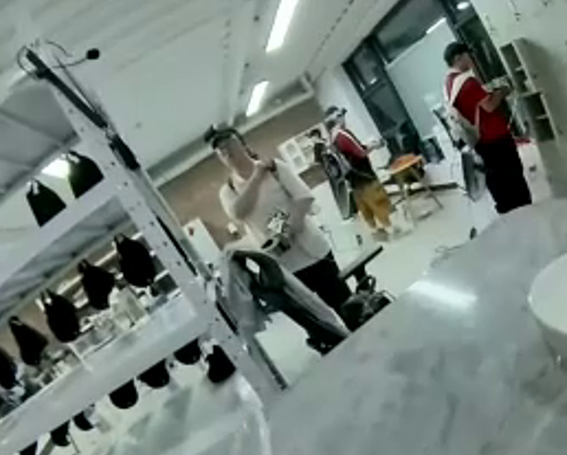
Compare the depth of point (106,174) and point (139,449); which is closer to the camera?
Answer: point (106,174)
Which one's nearer, point (561,154) or point (198,297)?
Answer: point (198,297)
Which object lies further away from the lens, point (192,174) or point (31,154)?
Answer: point (192,174)
How far away does point (201,289) sit from the point where this was shot (cm)?
Answer: about 82.6 cm
